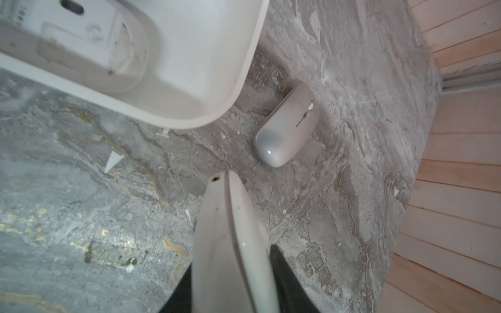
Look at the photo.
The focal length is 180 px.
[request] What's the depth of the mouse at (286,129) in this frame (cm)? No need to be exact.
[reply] 21 cm
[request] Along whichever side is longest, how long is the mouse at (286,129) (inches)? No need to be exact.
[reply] 4 in
